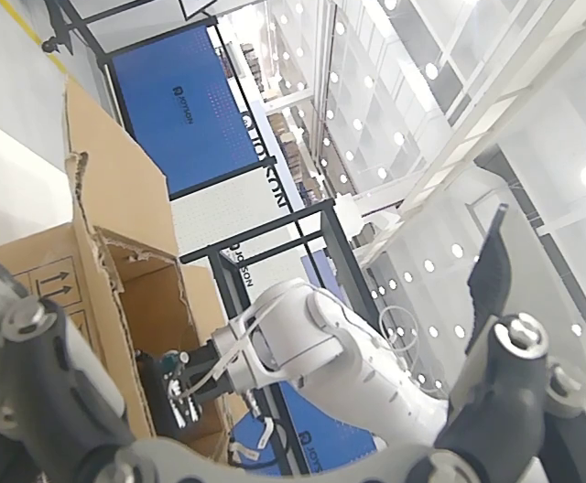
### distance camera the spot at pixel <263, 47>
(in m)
5.37m

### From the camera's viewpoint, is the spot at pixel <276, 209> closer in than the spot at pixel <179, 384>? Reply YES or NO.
NO

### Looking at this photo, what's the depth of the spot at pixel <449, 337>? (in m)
6.43m

